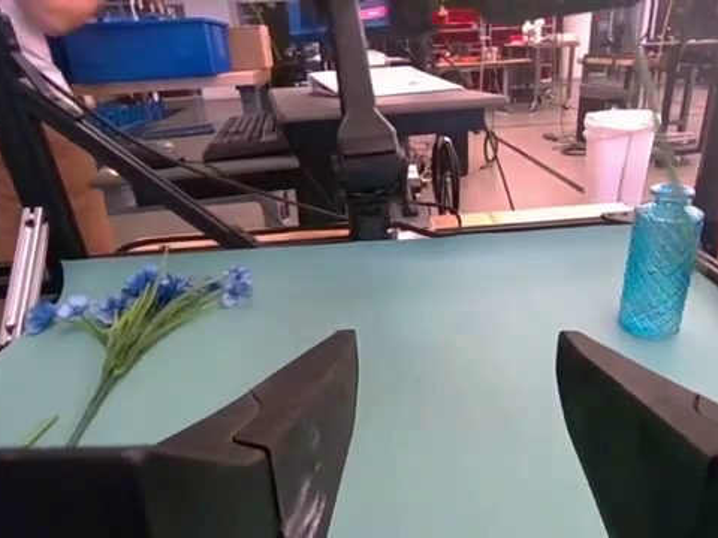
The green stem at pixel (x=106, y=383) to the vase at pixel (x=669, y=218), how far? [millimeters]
491 millimeters

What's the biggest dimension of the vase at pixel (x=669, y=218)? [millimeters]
136 millimeters

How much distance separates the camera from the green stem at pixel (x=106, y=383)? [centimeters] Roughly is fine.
41 centimeters

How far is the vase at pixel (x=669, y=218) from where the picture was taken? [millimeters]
398 millimeters

